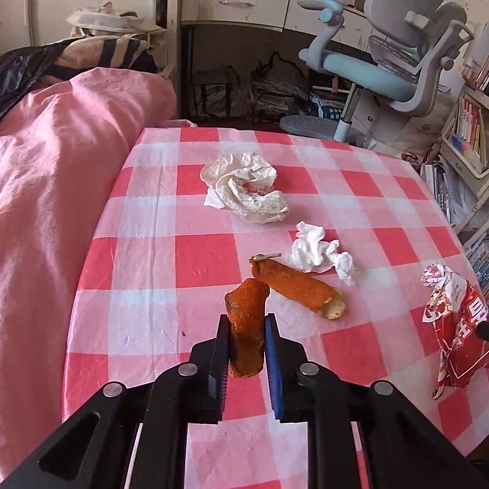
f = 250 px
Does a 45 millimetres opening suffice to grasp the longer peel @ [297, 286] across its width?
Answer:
Yes
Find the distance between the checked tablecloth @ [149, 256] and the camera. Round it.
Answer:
Relative to the camera, the checked tablecloth @ [149, 256] sits at a depth of 21 centimetres.
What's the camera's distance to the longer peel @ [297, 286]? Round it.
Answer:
The longer peel @ [297, 286] sits 20 centimetres from the camera.
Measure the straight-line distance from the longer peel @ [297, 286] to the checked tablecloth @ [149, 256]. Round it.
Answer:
The real-world distance between the longer peel @ [297, 286] and the checked tablecloth @ [149, 256] is approximately 13 centimetres.
